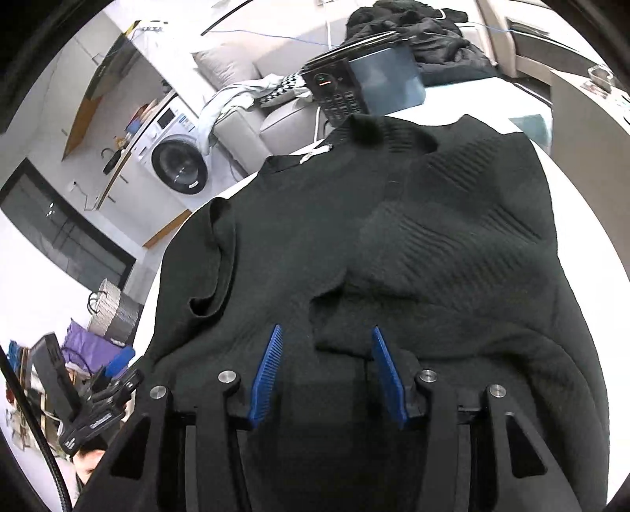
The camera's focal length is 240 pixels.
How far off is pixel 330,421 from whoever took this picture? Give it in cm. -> 13.4 centimetres.
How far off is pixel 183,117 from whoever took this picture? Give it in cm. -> 114.7 centimetres.
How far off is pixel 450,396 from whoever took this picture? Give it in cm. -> 6.2 centimetres.
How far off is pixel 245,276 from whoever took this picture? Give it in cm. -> 25.6 centimetres.
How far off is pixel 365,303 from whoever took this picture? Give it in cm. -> 16.8 centimetres.
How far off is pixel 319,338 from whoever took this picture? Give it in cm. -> 16.9 centimetres.
